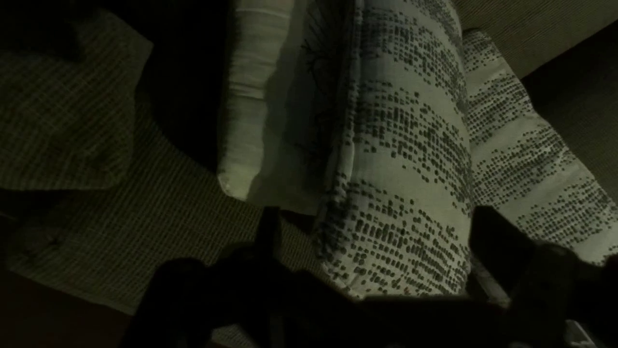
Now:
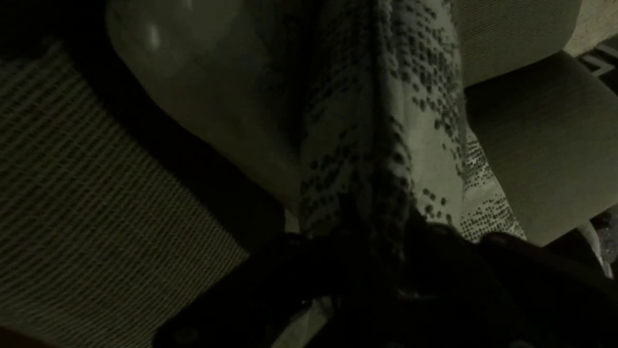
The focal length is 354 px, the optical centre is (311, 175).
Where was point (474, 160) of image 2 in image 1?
[548, 149]
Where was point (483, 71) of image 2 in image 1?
[555, 48]
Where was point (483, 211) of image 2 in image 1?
[566, 198]
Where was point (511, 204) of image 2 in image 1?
[603, 185]
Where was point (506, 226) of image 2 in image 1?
[599, 209]
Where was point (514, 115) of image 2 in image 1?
[600, 86]
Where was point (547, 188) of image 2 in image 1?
out of view
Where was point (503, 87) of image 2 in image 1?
[585, 56]
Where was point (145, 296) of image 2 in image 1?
hidden
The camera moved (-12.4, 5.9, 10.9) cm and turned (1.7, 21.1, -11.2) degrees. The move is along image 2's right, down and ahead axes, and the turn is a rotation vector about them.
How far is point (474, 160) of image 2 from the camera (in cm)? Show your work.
Same point in image 1: (548, 149)
Lens distortion: small
Corrected for the turn = (548, 149) rotated by (-1.7, -21.1, 11.2) degrees = (391, 191)
Shift in x = 391 - 474 = -83 px
Pixels from centre = 391 - 311 = 80 px
Depth = (focal length * move right - pixels from centre * move ahead) / shift = (354 * (-12.4) - 80 * 10.9) / (-83) = (-4389.6 - 872) / (-83) = -5261.6 / (-83) = 63.4 cm
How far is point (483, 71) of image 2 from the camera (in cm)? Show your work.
Same point in image 1: (555, 48)
Lens distortion: small
Corrected for the turn = (555, 48) rotated by (-1.7, -21.1, 11.2) degrees = (410, 109)
Shift in x = 410 - 483 = -73 px
Pixels from centre = 410 - 311 = 99 px
Depth = (focal length * move right - pixels from centre * move ahead) / shift = (354 * (-12.4) - 99 * 10.9) / (-73) = (-4389.6 - 1079.1) / (-73) = -5468.7 / (-73) = 74.9 cm
